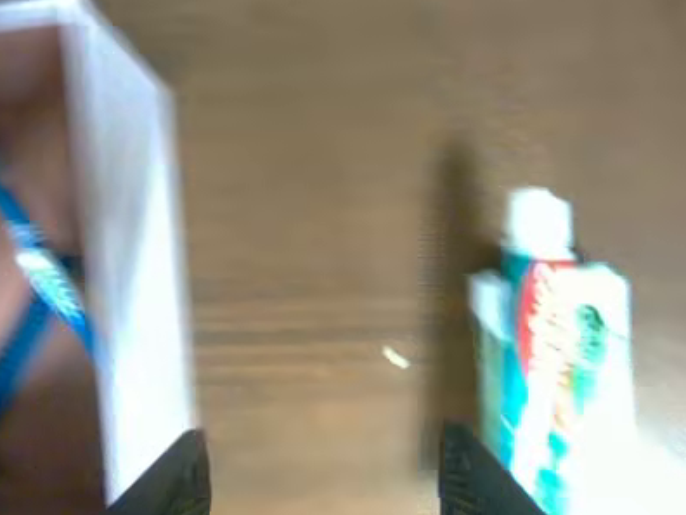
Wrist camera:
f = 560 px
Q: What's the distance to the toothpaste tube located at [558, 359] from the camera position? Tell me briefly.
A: The toothpaste tube located at [558, 359] lies at roughly 21.6 cm from the camera.
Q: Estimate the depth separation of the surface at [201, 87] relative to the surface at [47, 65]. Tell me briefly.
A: With the surface at [47, 65] set to zero depth, the surface at [201, 87] sits at 5.5 cm.
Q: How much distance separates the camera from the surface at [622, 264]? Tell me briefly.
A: The surface at [622, 264] lies at roughly 26.4 cm from the camera.
